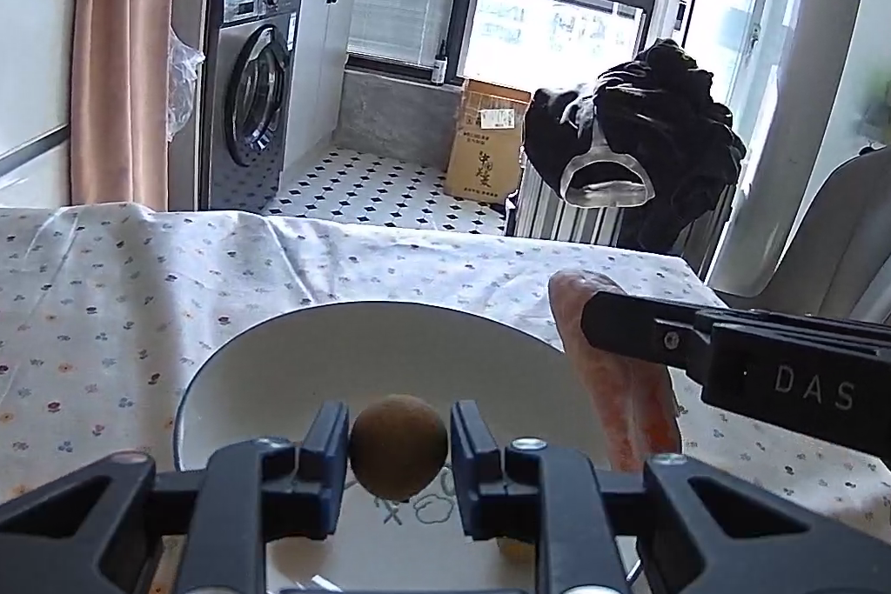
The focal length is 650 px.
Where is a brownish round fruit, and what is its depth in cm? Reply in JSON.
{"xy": [398, 449], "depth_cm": 13.0}
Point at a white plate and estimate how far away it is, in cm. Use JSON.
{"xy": [267, 382], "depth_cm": 29.5}
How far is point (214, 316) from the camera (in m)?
0.374
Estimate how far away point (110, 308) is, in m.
0.362
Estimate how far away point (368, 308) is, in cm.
34.1
